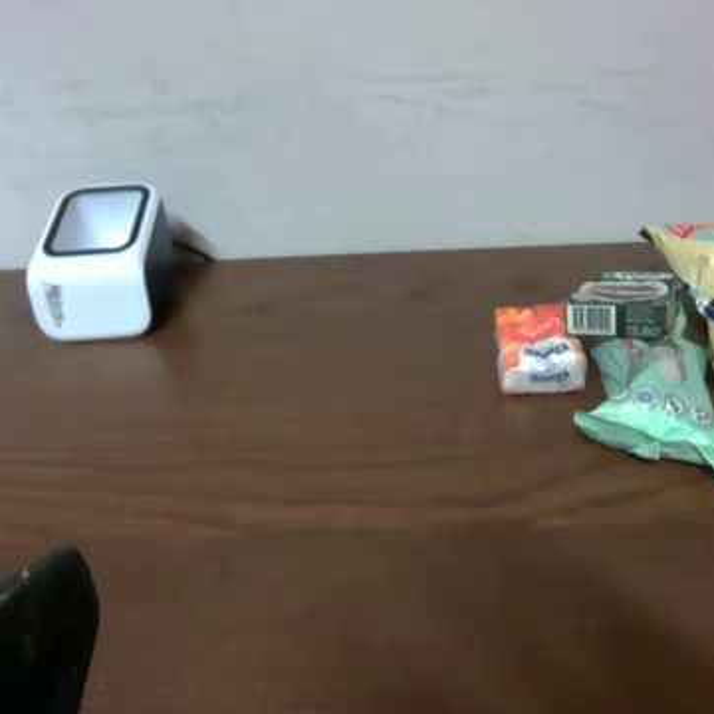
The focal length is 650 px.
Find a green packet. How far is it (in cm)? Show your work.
Location: (655, 419)
Edge pixels: (577, 426), (708, 392)
Span in the image = √((708 - 577)² + (426 - 392)²) = 135 px
Actual span ≈ 7.4 cm
Depth = focal length × actual span / span in the image = 650 × 7.4 / 135 = 35.6 cm
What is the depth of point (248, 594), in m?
0.293
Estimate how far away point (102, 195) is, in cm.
51.5
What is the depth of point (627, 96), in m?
0.540
